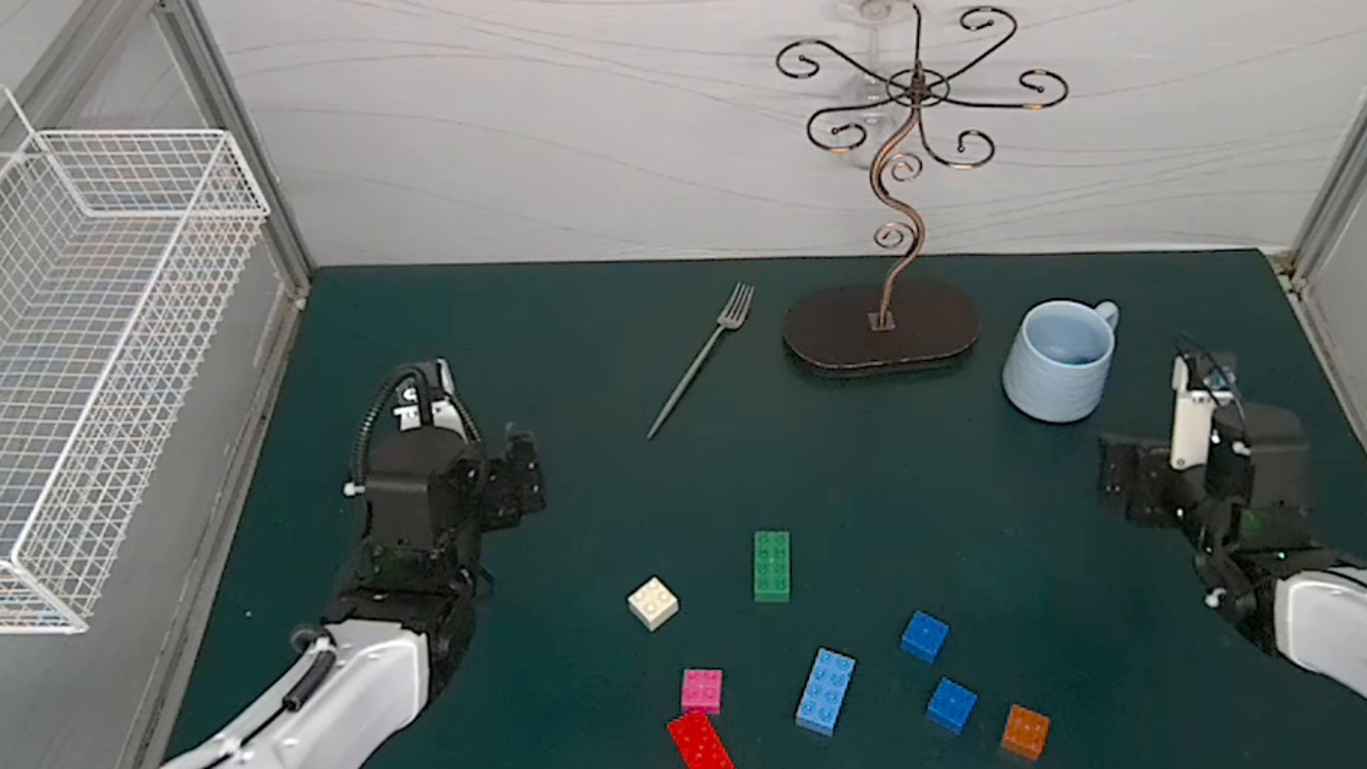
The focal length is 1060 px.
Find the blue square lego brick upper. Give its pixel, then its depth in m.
(925, 635), 0.927 m
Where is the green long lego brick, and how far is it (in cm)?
(770, 548), 99.2 cm
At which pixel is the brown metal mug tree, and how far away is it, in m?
(859, 327), 1.168 m
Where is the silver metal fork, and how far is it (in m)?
(737, 307), 1.193 m
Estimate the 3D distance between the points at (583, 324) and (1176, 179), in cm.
68.3
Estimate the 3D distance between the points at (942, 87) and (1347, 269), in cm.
60.4
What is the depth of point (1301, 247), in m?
1.248
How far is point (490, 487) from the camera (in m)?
0.807
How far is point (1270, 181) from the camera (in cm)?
118.0
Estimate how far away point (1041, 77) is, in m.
0.928
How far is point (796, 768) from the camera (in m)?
0.874
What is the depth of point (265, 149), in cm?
112.9
